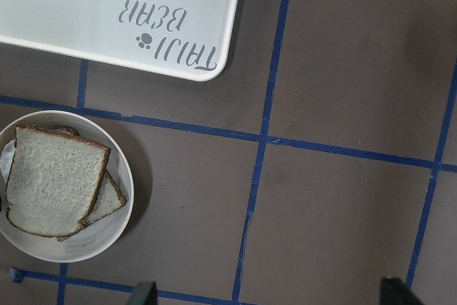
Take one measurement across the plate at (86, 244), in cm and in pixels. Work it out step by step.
True span ~ 20.3 cm
Opposite edges: (59, 111), (59, 262)
Span in the image = 262 - 111 = 151 px
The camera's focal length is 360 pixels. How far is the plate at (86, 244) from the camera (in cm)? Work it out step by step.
Distance from the camera = focal length * true span / span in the image = 360 * 20.3 / 151 = 48.4 cm
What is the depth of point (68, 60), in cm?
47.4
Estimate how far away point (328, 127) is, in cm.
48.6
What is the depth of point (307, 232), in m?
0.505
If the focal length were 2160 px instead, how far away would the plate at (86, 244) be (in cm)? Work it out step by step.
Distance from the camera = focal length * true span / span in the image = 2160 * 20.3 / 151 = 290.4 cm
